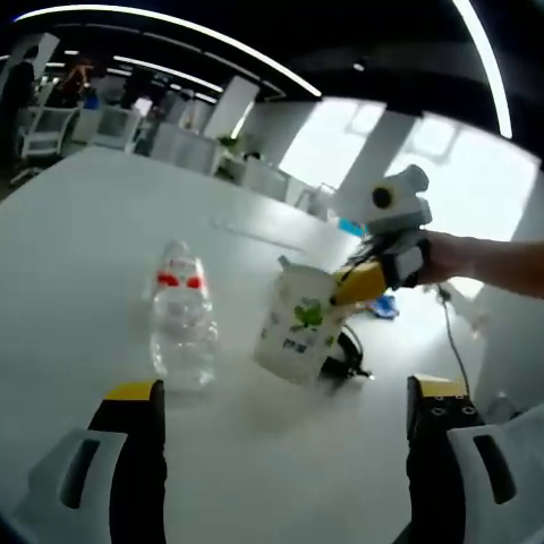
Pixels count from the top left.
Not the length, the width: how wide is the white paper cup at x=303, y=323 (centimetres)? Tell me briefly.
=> Measured across, the white paper cup at x=303, y=323 comes to 5.9 cm.
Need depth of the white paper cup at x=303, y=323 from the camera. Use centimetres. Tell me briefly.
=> The white paper cup at x=303, y=323 appears at a camera distance of 18.4 cm.
